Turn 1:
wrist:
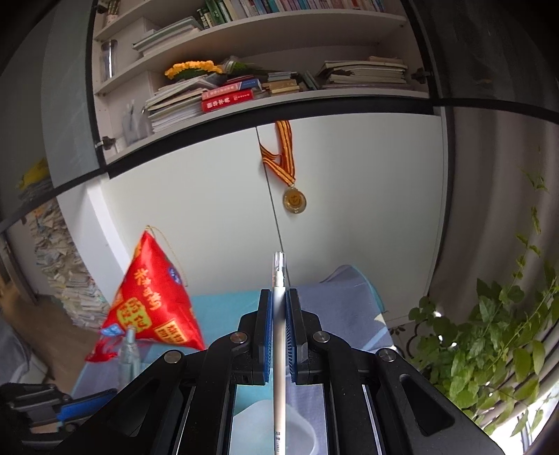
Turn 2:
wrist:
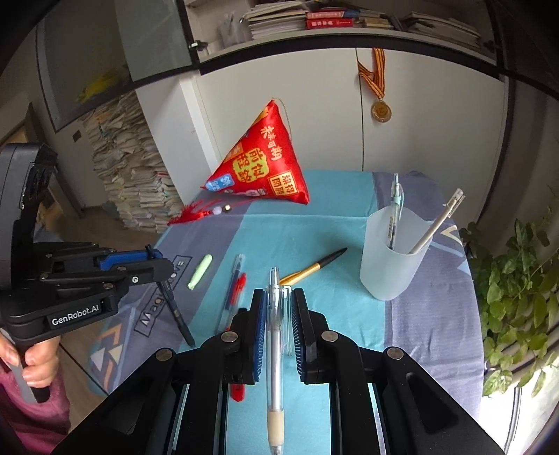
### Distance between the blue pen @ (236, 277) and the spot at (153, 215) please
It's about 1218 millimeters.

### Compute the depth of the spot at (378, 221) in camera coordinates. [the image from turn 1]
That's 564 millimeters.

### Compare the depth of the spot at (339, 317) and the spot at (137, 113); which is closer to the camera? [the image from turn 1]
The spot at (339, 317) is the nearer one.

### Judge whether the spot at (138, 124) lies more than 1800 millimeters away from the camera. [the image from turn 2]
No

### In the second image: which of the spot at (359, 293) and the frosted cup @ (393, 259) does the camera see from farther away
It would be the spot at (359, 293).

